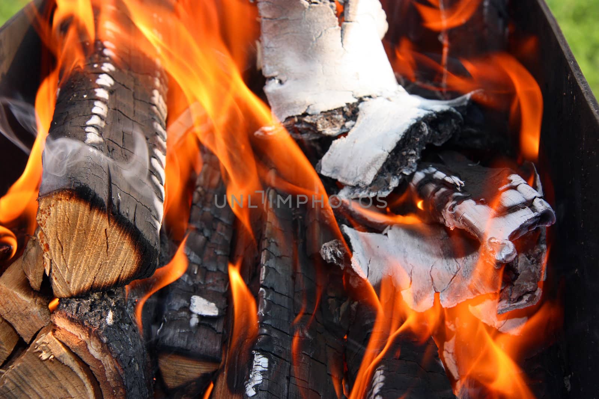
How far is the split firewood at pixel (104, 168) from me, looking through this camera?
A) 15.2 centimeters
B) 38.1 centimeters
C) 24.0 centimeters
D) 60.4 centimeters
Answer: B) 38.1 centimeters
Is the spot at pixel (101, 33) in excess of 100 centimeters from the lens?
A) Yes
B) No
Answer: B) No
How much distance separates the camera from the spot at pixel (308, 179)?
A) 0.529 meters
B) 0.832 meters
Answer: A) 0.529 meters
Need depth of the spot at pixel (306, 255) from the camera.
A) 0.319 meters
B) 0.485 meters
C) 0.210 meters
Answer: B) 0.485 meters
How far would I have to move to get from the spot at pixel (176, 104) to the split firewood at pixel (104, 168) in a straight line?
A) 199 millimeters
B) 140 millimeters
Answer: A) 199 millimeters
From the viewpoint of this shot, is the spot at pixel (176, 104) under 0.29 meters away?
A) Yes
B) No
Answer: B) No
